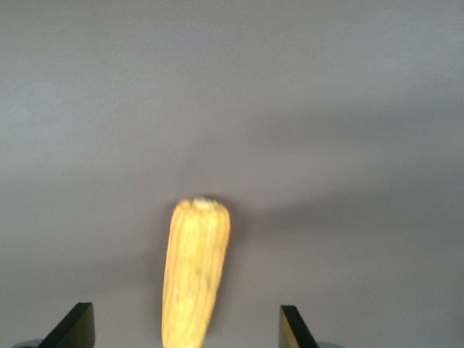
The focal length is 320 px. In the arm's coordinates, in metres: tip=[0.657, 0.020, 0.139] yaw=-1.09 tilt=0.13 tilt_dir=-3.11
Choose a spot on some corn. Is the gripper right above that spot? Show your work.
Corn: pixel (200, 225)
Spot straight below the gripper: (202, 243)
Error right in the image ~ -0.002 m
Error up in the image ~ 0.016 m
Image right, in the arm's axes = (cos(yaw), sin(yaw)) = (cos(-1.09), sin(-1.09)) = (0.462, -0.887)
Image up, in the arm's axes = (-sin(yaw), cos(yaw)) = (0.887, 0.462)
Move = error right * image right + error up * image up = -0.002 * (0.462, -0.887) + 0.016 * (0.887, 0.462) = (0.013, 0.009) m
Goal = tip + move = (0.657, 0.020) + (0.013, 0.009) = (0.670, 0.029) m
Distance to move = sqrt(0.013**2 + 0.009**2) = 0.016 m
Lined up (within 0.02 m)? 0.016 < 0.02, so yes
